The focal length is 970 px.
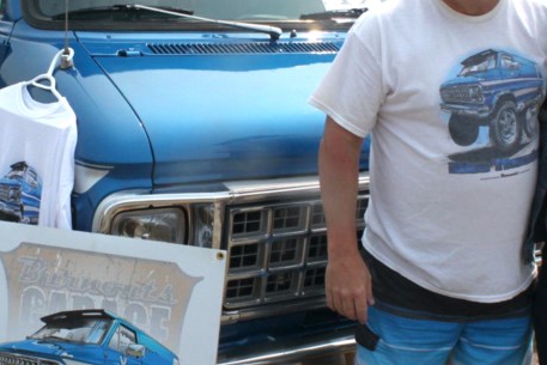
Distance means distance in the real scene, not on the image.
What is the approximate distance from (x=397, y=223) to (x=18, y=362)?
1.11 meters

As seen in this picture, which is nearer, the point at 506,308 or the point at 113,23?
the point at 506,308

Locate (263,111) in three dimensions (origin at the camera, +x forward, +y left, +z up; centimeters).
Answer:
(290, 3, 21)

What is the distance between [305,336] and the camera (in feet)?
10.1

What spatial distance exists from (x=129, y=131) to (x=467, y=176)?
928 mm

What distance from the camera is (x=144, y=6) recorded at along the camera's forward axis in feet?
11.1

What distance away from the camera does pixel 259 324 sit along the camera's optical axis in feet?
9.89

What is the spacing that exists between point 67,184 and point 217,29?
991mm

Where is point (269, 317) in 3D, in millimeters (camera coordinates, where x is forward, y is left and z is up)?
(3000, 11, -420)

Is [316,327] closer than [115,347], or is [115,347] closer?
[115,347]

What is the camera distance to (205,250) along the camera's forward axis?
251 cm

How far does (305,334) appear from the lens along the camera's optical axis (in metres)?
3.10

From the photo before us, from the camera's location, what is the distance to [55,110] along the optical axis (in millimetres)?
2707

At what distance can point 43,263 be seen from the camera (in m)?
2.58

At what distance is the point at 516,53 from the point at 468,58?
0.14 m

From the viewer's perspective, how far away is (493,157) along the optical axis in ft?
8.47

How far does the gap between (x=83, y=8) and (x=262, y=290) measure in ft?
3.84

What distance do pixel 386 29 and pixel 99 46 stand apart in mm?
982

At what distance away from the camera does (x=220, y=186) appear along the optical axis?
276 cm

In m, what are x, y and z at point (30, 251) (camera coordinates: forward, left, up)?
(2.59, 0.65, -0.19)
